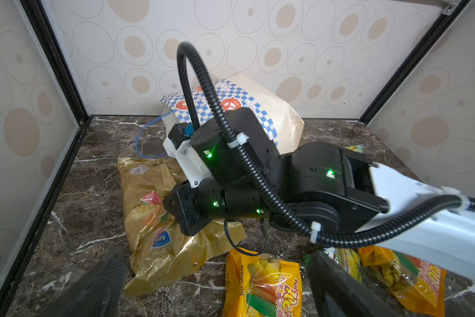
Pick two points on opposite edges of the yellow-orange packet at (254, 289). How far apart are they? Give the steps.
Physical size ≈ 13.2 cm
Endpoints: (226, 286), (301, 294)
Apparent size = √((301 - 226)² + (294 - 286)²) = 75 px
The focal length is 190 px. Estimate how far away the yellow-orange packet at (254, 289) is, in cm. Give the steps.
Distance from the camera = focal length × physical size / apparent size = 190 × 13.2 / 75 = 33.4 cm
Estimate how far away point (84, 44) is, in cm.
54.1
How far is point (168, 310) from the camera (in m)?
0.338
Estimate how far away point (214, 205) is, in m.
0.247
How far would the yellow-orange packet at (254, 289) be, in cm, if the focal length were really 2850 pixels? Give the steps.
Distance from the camera = focal length × physical size / apparent size = 2850 × 13.2 / 75 = 501.6 cm
